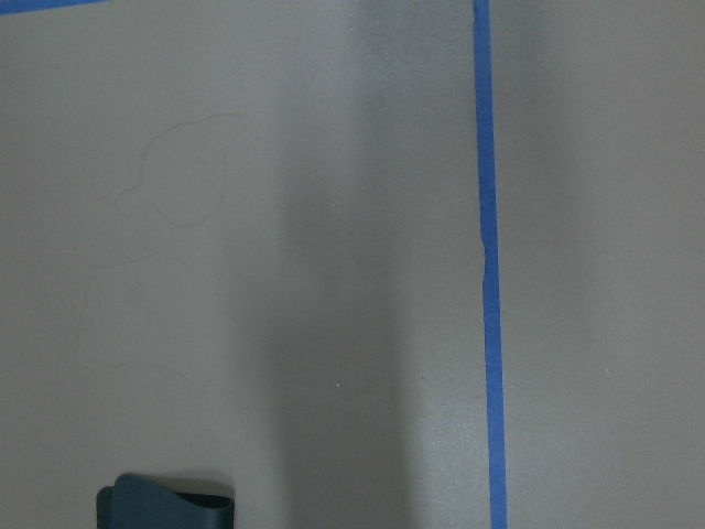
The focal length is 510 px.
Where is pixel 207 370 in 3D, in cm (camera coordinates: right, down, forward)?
(-9.8, 7.3, 34.4)

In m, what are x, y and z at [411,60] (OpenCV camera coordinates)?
(0.036, -0.126, 0.316)

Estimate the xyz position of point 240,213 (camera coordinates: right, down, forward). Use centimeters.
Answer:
(-7.4, -3.3, 33.6)

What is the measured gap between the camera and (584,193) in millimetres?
304

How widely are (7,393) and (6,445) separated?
3.8 cm

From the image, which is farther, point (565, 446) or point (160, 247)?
point (160, 247)

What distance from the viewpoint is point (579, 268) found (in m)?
0.306

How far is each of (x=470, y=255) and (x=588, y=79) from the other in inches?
4.90

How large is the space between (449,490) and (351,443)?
0.068 metres

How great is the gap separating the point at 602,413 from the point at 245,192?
263 millimetres

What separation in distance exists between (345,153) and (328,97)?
3.7 cm

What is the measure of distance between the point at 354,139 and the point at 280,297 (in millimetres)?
113

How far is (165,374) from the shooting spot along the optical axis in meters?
0.348

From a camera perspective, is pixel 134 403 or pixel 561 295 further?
pixel 134 403

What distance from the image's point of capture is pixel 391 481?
0.327 metres

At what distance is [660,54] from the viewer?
29.5 centimetres

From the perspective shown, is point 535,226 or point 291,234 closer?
point 535,226

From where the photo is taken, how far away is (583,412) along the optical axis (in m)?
0.309

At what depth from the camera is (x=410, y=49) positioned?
1.037 feet

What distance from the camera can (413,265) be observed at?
1.052ft

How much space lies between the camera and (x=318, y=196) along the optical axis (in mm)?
328
